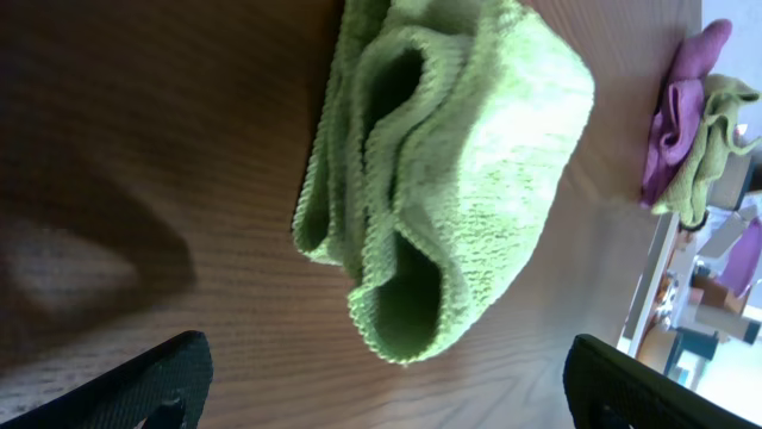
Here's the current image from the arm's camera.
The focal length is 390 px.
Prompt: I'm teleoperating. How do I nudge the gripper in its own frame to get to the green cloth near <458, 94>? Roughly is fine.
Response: Right by 19 mm, up by 57 mm, forward by 25 mm

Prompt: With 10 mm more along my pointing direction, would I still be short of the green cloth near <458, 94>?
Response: Yes

